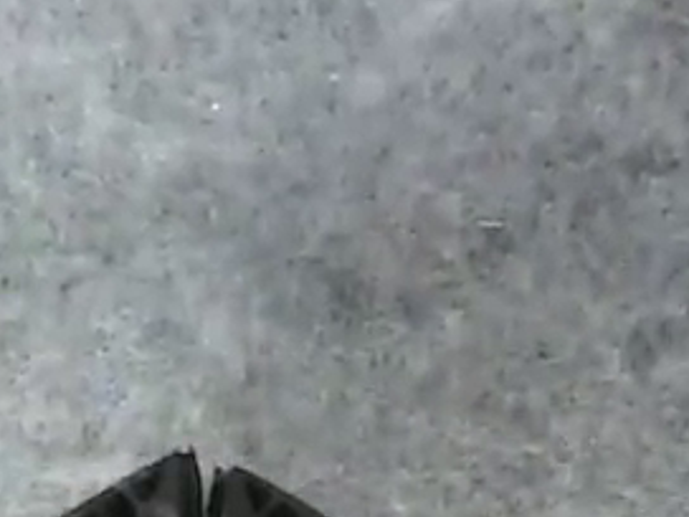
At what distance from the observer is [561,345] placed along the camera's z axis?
0.148m

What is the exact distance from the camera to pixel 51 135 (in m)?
0.142

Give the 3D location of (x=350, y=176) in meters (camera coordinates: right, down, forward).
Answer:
(0.001, -0.010, 0.145)

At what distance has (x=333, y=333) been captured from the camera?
14.6 cm

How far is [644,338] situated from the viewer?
5.85 inches

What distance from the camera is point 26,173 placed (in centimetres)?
14.2

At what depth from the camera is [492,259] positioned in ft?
0.482

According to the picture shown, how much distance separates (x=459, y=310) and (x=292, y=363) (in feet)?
0.074

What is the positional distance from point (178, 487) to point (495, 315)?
4.8 cm

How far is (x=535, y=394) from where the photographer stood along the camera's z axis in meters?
0.148

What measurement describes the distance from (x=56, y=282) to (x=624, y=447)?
0.250 feet

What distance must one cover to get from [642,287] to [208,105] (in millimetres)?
60

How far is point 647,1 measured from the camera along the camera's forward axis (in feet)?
0.482

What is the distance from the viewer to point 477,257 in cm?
14.7

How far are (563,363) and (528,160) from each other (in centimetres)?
2.6

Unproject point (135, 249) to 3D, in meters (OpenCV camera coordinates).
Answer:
(-0.026, -0.001, 0.144)

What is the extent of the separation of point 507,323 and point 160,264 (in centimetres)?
4.5

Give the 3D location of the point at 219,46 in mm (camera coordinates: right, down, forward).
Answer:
(-16, -26, 144)
